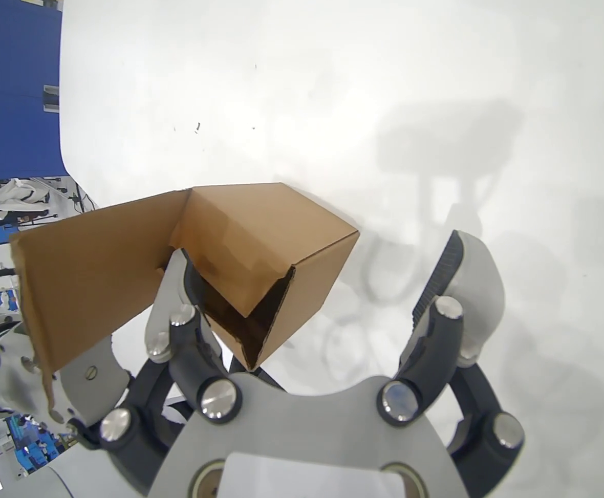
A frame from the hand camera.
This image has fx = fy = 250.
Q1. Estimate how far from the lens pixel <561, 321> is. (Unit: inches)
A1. 4.8in

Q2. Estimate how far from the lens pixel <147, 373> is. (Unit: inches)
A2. 3.1in

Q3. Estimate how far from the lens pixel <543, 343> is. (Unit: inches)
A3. 5.0in

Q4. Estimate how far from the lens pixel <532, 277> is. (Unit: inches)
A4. 4.9in

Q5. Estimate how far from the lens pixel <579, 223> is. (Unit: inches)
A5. 4.2in

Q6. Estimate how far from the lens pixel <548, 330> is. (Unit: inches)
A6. 4.9in

